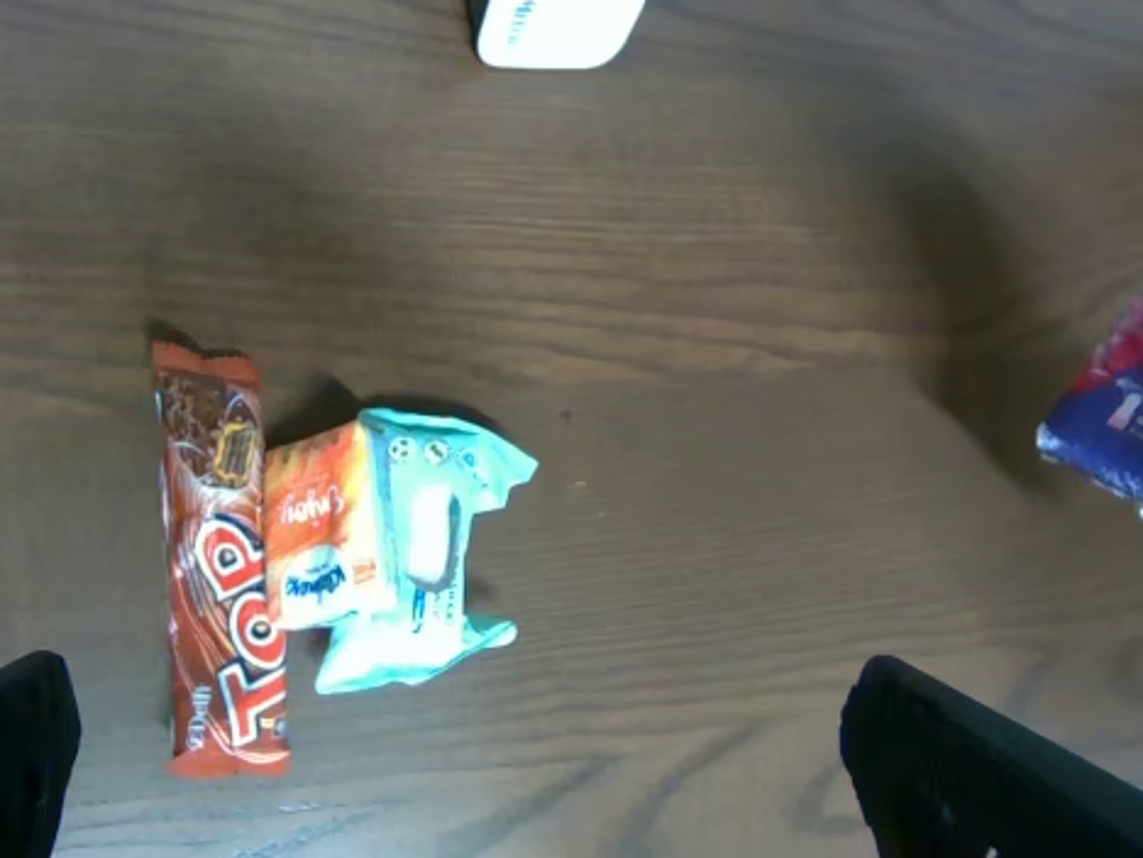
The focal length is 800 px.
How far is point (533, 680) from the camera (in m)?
0.367
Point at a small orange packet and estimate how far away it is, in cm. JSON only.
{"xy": [328, 580], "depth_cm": 30.4}
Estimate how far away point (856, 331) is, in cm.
47.3
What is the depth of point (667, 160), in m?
0.467
